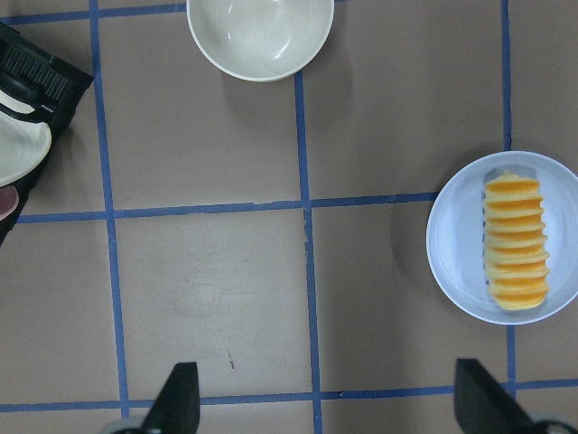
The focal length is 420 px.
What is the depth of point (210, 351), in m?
0.522
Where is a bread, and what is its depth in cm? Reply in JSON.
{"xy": [515, 241], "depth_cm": 45.7}
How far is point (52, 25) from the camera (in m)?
0.501
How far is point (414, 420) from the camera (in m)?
0.522
